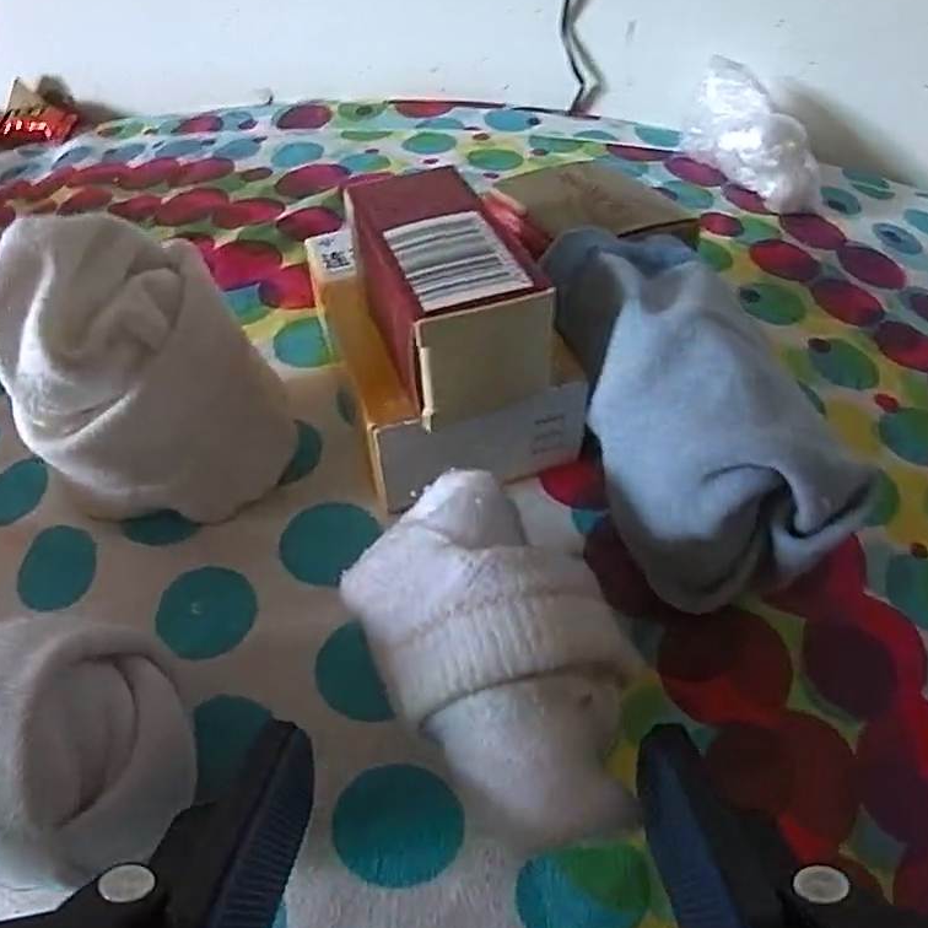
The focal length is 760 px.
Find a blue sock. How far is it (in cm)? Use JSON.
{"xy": [711, 451], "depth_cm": 12.1}
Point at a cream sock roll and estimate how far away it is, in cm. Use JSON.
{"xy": [128, 375], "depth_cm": 13.2}
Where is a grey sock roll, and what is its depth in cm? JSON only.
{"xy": [30, 745], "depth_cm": 8.7}
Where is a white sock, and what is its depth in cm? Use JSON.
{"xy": [497, 635], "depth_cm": 10.9}
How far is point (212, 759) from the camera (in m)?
0.141
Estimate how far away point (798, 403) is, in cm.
12.7
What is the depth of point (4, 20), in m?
0.303
